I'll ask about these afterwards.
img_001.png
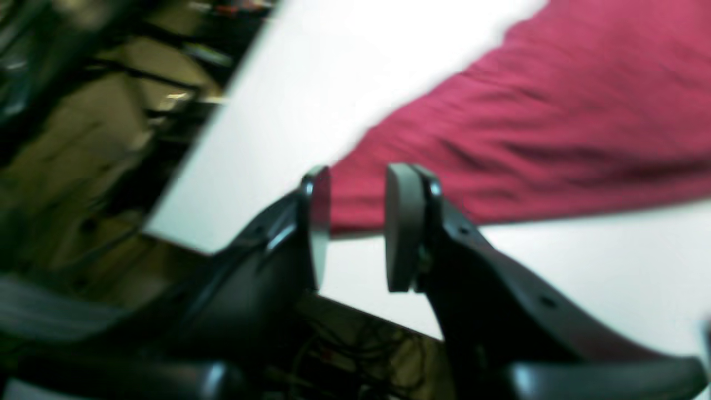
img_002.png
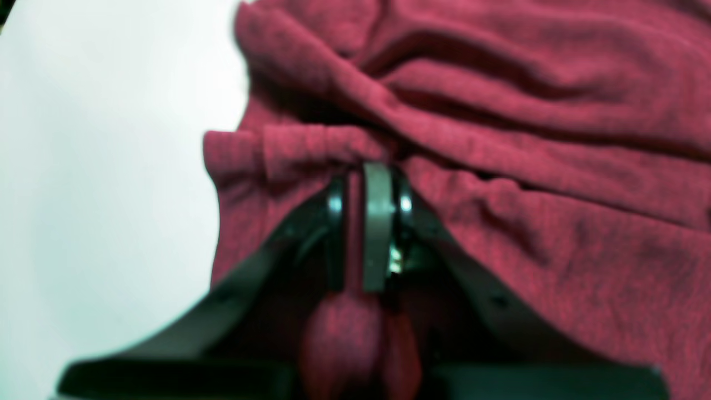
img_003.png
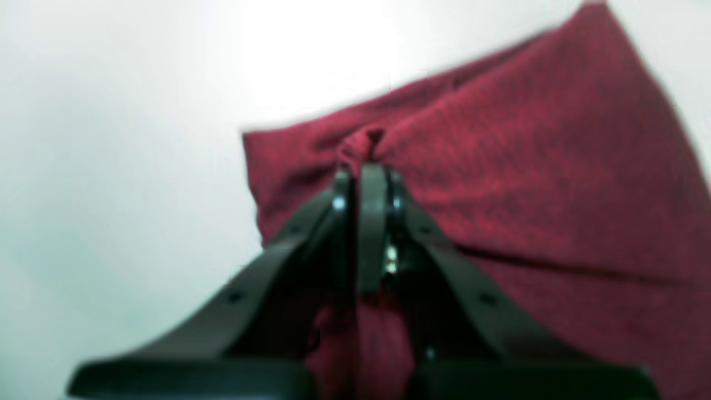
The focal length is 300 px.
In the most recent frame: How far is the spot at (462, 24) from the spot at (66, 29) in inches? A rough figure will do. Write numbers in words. eight inches
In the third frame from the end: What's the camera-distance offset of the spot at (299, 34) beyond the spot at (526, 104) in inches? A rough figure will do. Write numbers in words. six inches
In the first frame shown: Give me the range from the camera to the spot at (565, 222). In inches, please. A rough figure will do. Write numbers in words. eight inches
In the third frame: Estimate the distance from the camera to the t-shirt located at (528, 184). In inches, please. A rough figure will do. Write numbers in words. five inches
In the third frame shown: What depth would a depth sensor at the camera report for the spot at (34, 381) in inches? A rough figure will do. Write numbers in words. seven inches
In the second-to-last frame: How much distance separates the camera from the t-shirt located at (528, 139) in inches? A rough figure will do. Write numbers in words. four inches
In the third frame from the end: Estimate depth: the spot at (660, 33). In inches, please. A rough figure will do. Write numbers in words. ten inches
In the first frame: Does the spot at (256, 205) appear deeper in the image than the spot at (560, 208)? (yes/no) yes
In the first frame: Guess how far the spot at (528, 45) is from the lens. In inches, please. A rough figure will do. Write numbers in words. eleven inches
